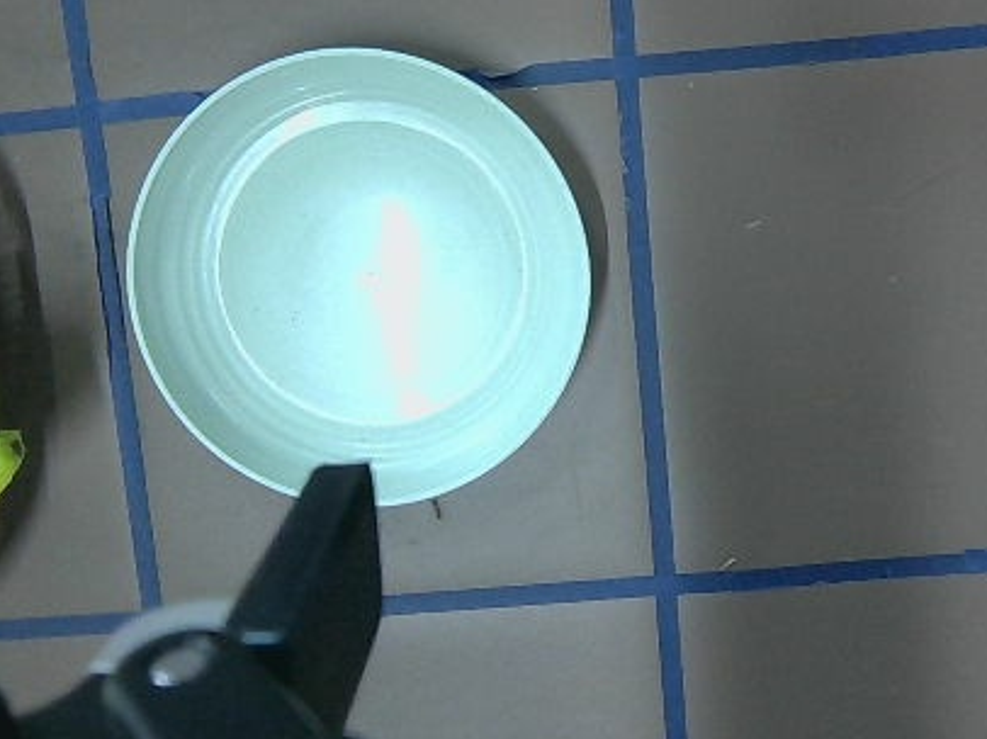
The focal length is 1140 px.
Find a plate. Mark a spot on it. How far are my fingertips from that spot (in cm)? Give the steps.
Where the fingertips would meet: at (717, 486), depth: about 15.9 cm
Plate: at (358, 244), depth: about 50.0 cm
Forward = object depth - fingertip depth = 50.0 - 15.9 = 34.1 cm
Right of the fingertips: about -13.3 cm
Down from the fingertips: about -2.4 cm
Distance = sqrt(forward^2 + right^2 + down^2) = sqrt(34.1^2 + (-13.3)^2 + (-2.4)^2) = 36.7 cm
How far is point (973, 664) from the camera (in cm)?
52.4
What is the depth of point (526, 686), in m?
0.528
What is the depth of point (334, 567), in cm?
12.5
